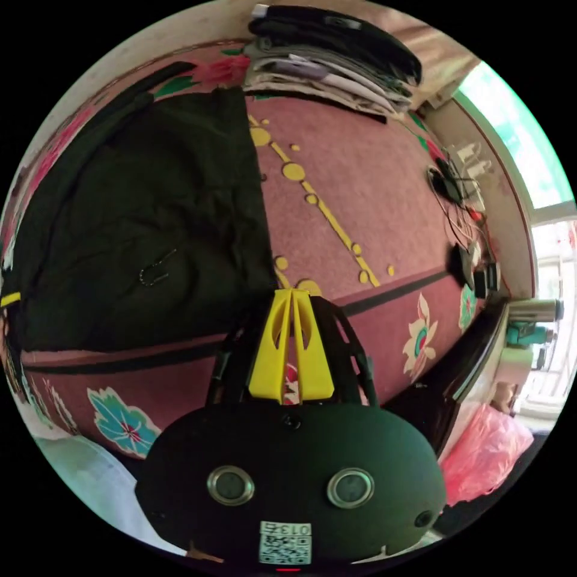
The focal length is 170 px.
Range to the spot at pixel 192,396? I'd estimate 19.7cm.
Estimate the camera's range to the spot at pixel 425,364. Estimated at 33.2cm.
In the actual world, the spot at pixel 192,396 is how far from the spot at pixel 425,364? Around 51.6cm.
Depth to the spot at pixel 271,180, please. Approximately 23.7cm.
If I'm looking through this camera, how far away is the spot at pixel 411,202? I'd say 31.4cm.
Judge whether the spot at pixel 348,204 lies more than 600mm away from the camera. no
